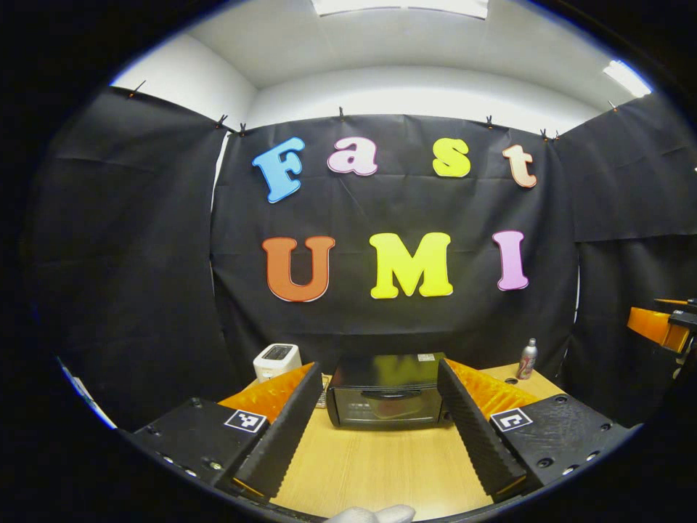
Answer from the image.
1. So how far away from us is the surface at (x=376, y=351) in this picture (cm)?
86.2
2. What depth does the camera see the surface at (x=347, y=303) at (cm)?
89.4
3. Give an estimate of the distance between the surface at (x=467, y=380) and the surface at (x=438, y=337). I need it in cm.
83.8
